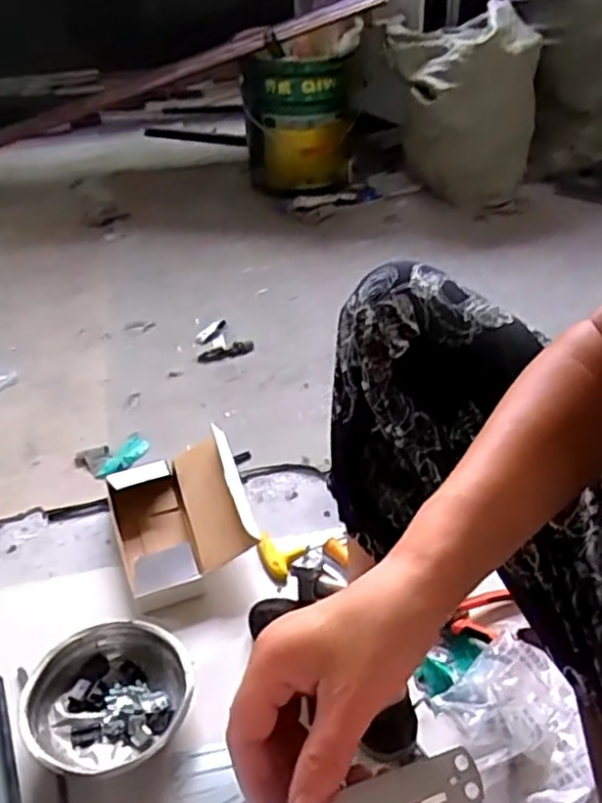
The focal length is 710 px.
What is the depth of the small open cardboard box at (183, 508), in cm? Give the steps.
Opposite edges: (153, 462), (200, 593)
Real size: about 19.8 cm
Size in pixels = sqrt((200 - 153)^2 + (593 - 462)^2) = 139 px
Distance from the camera = focal length * real size / size in pixels = 710 * 19.8 / 139 = 101.1 cm
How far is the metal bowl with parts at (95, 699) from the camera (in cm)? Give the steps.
Opposite edges: (20, 698), (192, 698)
Real size: about 20.1 cm
Size in pixels = 192 - 20 = 172 px
Distance from the camera = focal length * real size / size in pixels = 710 * 20.1 / 172 = 83.0 cm
